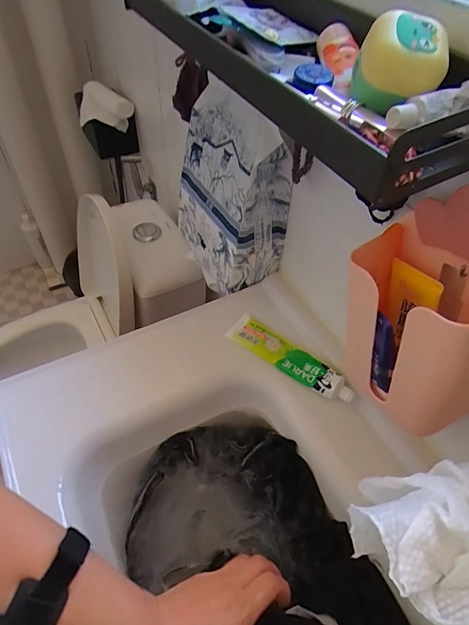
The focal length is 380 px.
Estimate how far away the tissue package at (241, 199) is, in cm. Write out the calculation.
Endpoints: (246, 101), (218, 294)
True span ≈ 32.4 cm
Apparent span = √((246 - 218)² + (294 - 101)²) = 195 px
Distance from the camera = focal length × true span / apparent span = 380 × 32.4 / 195 = 63.1 cm
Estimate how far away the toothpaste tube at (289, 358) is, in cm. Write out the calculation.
Endpoints: (234, 324), (352, 398)
True span ≈ 20.8 cm
Apparent span = √((352 - 234)² + (398 - 324)²) = 139 px
Distance from the camera = focal length × true span / apparent span = 380 × 20.8 / 139 = 56.9 cm
